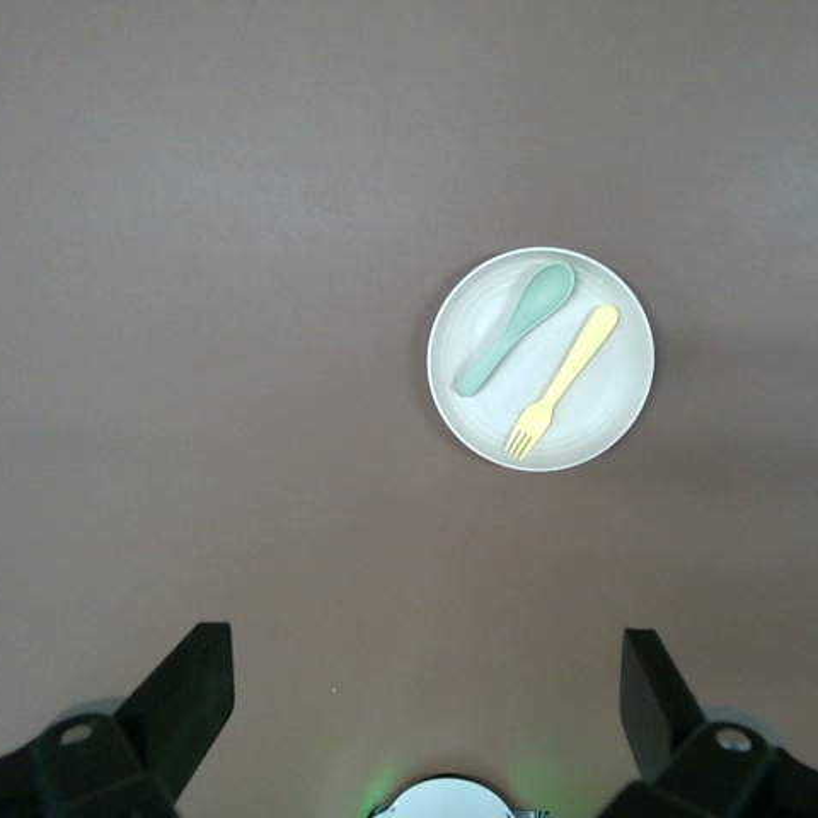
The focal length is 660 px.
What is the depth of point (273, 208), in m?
0.58
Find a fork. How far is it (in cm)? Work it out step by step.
Pixel: (563, 384)
Opposite edges: (511, 456), (612, 305)
Size in the image = sqrt((612 - 511)**2 + (456 - 305)**2) = 182 px
Real size ~ 16.3 cm
Depth = focal length * real size / size in the image = 660 * 16.3 / 182 = 59.1 cm
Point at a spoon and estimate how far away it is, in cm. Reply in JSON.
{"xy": [512, 329], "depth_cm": 58.5}
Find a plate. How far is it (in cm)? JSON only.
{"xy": [617, 408], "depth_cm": 60.2}
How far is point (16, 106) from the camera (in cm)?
57.1
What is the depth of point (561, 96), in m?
0.56
